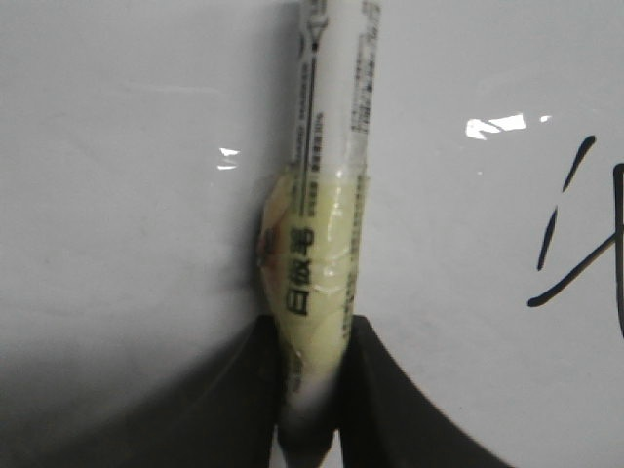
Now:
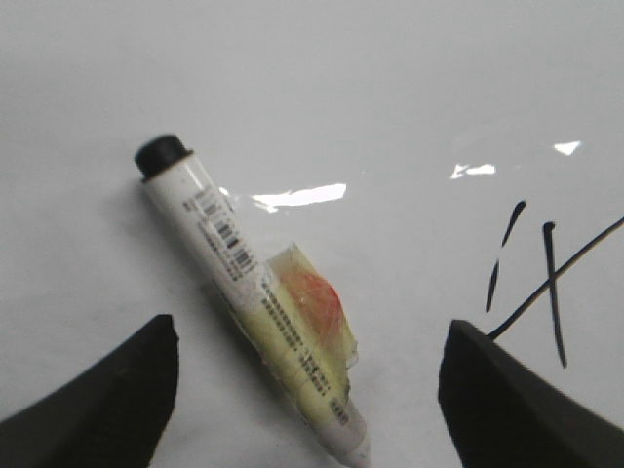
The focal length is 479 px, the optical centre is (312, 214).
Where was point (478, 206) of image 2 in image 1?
[537, 138]
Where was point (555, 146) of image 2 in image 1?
out of view
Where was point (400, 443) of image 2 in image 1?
hidden
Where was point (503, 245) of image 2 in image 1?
[564, 189]
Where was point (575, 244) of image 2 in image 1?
out of view
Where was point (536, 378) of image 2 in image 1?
on the gripper
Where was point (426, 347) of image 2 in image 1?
[462, 310]
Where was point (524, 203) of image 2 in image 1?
[593, 138]
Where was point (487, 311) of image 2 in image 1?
[538, 269]
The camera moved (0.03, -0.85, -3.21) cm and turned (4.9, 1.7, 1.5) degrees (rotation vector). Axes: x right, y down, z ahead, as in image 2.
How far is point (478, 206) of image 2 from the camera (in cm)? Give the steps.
Match in image 1: (537, 138)
Lens distortion: small
Without the rotation = (537, 138) rotated by (-4.9, -1.7, -1.5) degrees = (516, 175)
Disparity in x = 516 - 478 = 38 px
Pixels from centre = 516 - 312 = 204 px
Depth = (focal length × move right - pixels from centre × move ahead) / disparity = (479 × 0.03 - 204 × (-3.21)) / 38 = (14.37 - (-654.84)) / 38 = 669.21 / 38 = 17.6 cm
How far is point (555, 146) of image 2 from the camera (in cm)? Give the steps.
Match in image 1: out of view, so can't triangulate
Estimated depth ≈ 18.1 cm
